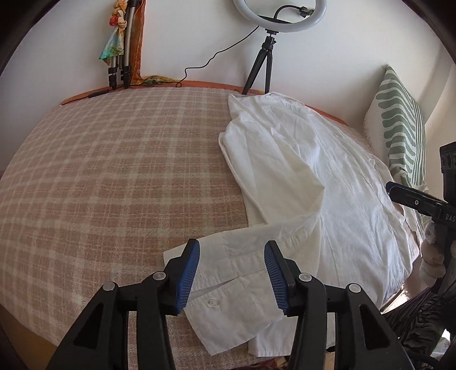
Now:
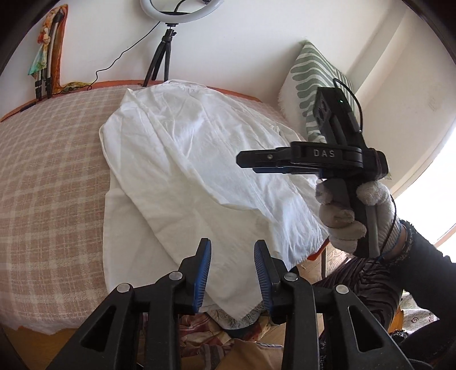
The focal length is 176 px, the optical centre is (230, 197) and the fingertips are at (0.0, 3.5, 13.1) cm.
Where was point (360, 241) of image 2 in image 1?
[438, 280]
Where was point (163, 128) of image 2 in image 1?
[293, 152]
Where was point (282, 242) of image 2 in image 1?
[386, 284]
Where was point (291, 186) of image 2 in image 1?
[389, 227]
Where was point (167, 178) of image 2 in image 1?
[307, 214]
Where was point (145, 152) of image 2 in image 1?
[282, 179]
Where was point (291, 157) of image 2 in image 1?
[433, 214]
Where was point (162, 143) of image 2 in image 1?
[295, 170]
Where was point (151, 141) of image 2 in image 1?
[285, 167]
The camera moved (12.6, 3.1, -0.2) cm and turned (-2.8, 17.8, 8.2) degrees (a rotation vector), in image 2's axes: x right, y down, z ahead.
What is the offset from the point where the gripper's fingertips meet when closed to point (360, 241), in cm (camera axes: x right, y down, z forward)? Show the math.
In image 1: (438, 280)
Lens distortion: too large to triangulate
Depth: about 16.6 cm
Right of the camera: about 15.9 cm
Down from the camera: about 5.4 cm
From the fingertips = (right, down, depth) - fingertips = (15.9, 5.4, 16.6) - (0.0, 3.5, 13.1) = (15.9, 1.9, 3.5) cm
Between the fingers? no
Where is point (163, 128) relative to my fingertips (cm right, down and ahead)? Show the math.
In image 1: (293, 152)
Lens distortion: too large to triangulate
Depth: about 29.3 cm
Right of the camera: about -12.5 cm
Down from the camera: about -12.8 cm
From the fingertips = (right, down, depth) - fingertips = (-12.5, -12.8, 29.3) - (0.0, 3.5, 13.1) = (-12.5, -16.3, 16.2) cm
Between the fingers? no
